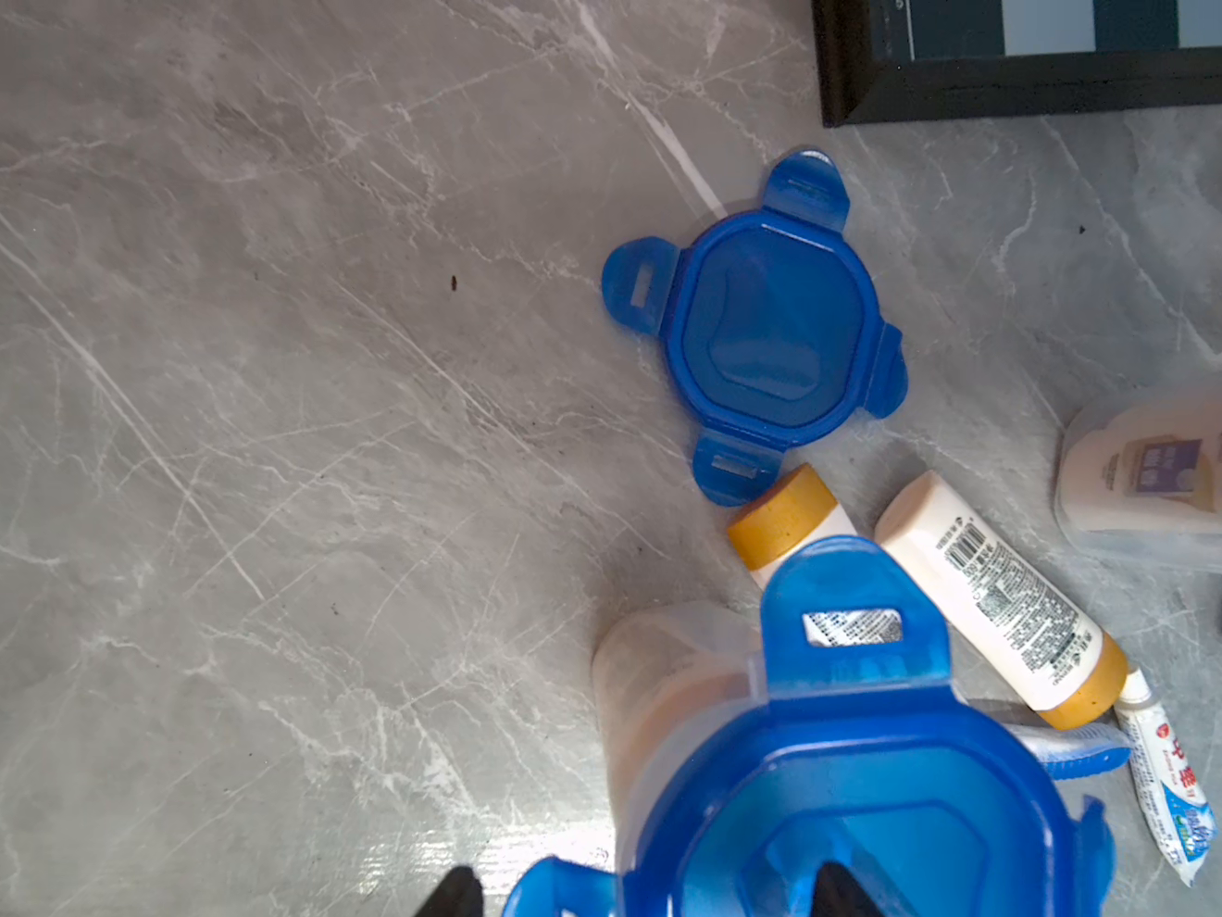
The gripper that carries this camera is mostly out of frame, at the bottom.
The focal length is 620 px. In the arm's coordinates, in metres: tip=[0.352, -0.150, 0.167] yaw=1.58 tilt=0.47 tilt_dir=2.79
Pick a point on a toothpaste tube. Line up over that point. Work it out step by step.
Toothpaste tube: at (1179, 816)
Where the gripper would land: (645, 880)
Offset right in the picture ≈ 0.268 m
Offset up in the picture ≈ -0.070 m (measured parallel to the ground, though from here the point appears above the landing spot)
Picture right, in the arm's axes = (cos(yaw), sin(yaw)) = (cos(1.58), sin(1.58)) = (-0.009, 1.000)
Picture up, in the arm's axes = (-sin(yaw), cos(yaw)) = (-1.000, -0.009)
Move = offset right · picture right + offset up · picture up = 0.268 · (-0.009, 1.000) + (-0.070) · (-1.000, -0.009) = (0.068, 0.269) m
Target = tip + move = (0.352, -0.150) + (0.068, 0.269) = (0.420, 0.119) m
Length of the move = √(0.068² + 0.269²) = 0.277 m
Lined up to begin with (within 0.02 m)? 0.277 ≥ 0.02, so no
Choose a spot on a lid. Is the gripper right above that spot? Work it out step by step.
Lid: at (759, 307)
Where the gripper would land: (645, 880)
Offset right in the picture ≈ 0.067 m
Offset up in the picture ≈ 0.131 m
Picture right, in the arm's axes = (cos(yaw), sin(yaw)) = (cos(1.58), sin(1.58)) = (-0.009, 1.000)
Picture up, in the arm's axes = (-sin(yaw), cos(yaw)) = (-1.000, -0.009)
Move = offset right · picture right + offset up · picture up = 0.067 · (-0.009, 1.000) + 0.131 · (-1.000, -0.009) = (-0.132, 0.066) m
Target = tip + move = (0.352, -0.150) + (-0.132, 0.066) = (0.220, -0.084) m
Length of the move = √((-0.132)² + 0.066²) = 0.148 m
Lined up (within 0.02 m)? 0.148 ≥ 0.02, so no
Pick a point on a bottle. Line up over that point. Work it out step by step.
Bottle: at (1050, 650)
Where the gripper would land: (645, 880)
Offset right in the picture ≈ 0.186 m
Offset up in the picture ≈ 0.005 m
Picture right, in the arm's axes = (cos(yaw), sin(yaw)) = (cos(1.58), sin(1.58)) = (-0.009, 1.000)
Picture up, in the arm's axes = (-sin(yaw), cos(yaw)) = (-1.000, -0.009)
Move = offset right · picture right + offset up · picture up = 0.186 · (-0.009, 1.000) + 0.005 · (-1.000, -0.009) = (-0.007, 0.186) m
Target = tip + move = (0.352, -0.150) + (-0.007, 0.186) = (0.345, 0.036) m
Length of the move = √((-0.007)² + 0.186²) = 0.186 m
Lined up to begin with (within 0.02 m)? 0.186 ≥ 0.02, so no
